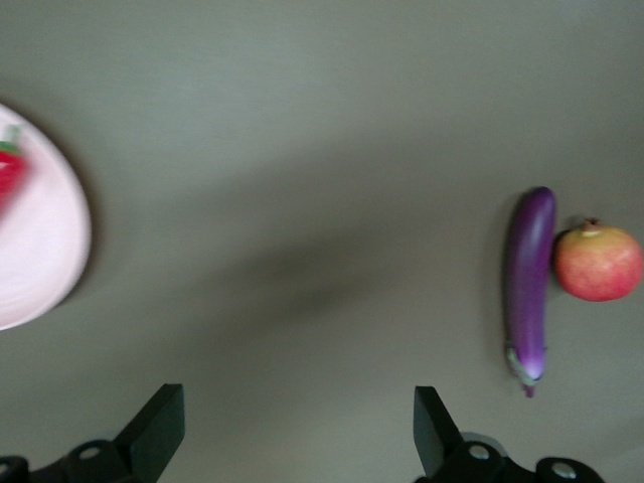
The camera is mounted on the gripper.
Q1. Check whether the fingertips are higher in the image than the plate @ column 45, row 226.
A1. No.

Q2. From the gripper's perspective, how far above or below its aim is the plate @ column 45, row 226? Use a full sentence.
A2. Measured in the wrist cam image, the plate's vertical distance from the end effector's aim line is 6 centimeters up.

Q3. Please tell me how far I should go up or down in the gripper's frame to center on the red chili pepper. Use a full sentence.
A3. On the wrist cam picture, the red chili pepper is away from where the fingers aim, vertically, by 11 centimeters up.

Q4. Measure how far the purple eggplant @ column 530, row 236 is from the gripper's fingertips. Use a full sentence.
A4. The straight-line distance between the gripper tips and the purple eggplant is 31 centimeters.

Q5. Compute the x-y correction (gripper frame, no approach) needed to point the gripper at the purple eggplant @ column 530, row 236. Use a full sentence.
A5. The in-plane displacement from the gripper axis to the purple eggplant @ column 530, row 236 amounts to 21 centimeters right and 5 centimeters up.

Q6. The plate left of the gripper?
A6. yes

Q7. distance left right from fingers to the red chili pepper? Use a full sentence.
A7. Lining my fingers up with the red chili pepper takes a sideways move of 23 centimeters left.

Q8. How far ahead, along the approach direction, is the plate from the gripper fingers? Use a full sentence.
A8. Along where the gripper points, the separation between its tips and the plate is 17 centimeters.

